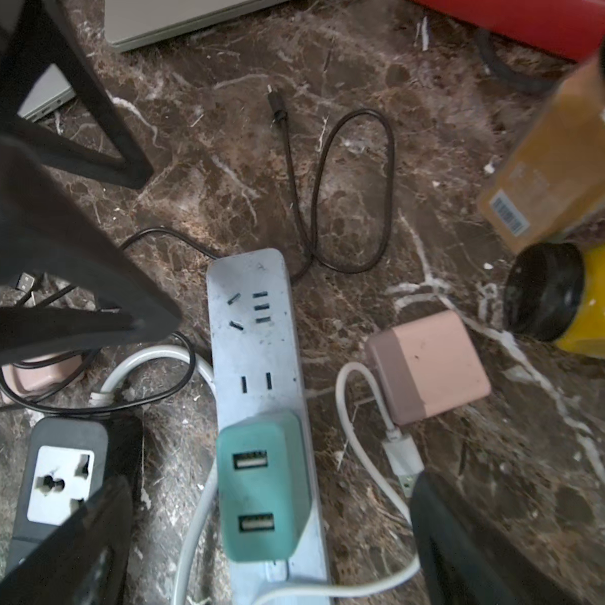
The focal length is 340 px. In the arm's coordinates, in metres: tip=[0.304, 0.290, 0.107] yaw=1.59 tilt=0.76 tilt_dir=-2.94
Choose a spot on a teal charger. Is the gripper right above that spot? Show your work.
Teal charger: at (263, 475)
Where the gripper would land: (284, 479)
Gap right in the image: about -0.007 m
Gap up in the image: about 0.000 m
Image right, in the arm's axes = (cos(yaw), sin(yaw)) = (cos(1.59), sin(1.59)) = (-0.019, 1.000)
Image up, in the arm's axes = (-sin(yaw), cos(yaw)) = (-1.000, -0.019)
Move = gap right * image right + gap up * image up = -0.007 * (-0.019, 1.000) + 0.000 * (-1.000, -0.019) = (0.000, -0.007) m
Goal = tip + move = (0.304, 0.290) + (0.000, -0.007) = (0.304, 0.283) m
Distance to move = sqrt(0.000^2 + (-0.007)^2) = 0.007 m
Lined up (within 0.02 m)? 0.007 < 0.02, so yes
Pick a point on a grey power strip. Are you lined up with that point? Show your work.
Grey power strip: at (250, 291)
Where the gripper would land: (284, 479)
Gap right in the image: about -0.024 m
Gap up in the image: about 0.075 m
Image right, in the arm's axes = (cos(yaw), sin(yaw)) = (cos(1.59), sin(1.59)) = (-0.019, 1.000)
Image up, in the arm's axes = (-sin(yaw), cos(yaw)) = (-1.000, -0.019)
Move = gap right * image right + gap up * image up = -0.024 * (-0.019, 1.000) + 0.075 * (-1.000, -0.019) = (-0.075, -0.025) m
Goal = tip + move = (0.304, 0.290) + (-0.075, -0.025) = (0.229, 0.265) m
Distance to move = sqrt((-0.075)^2 + (-0.025)^2) = 0.079 m
Lined up (within 0.02 m)? 0.079 >= 0.02, so no
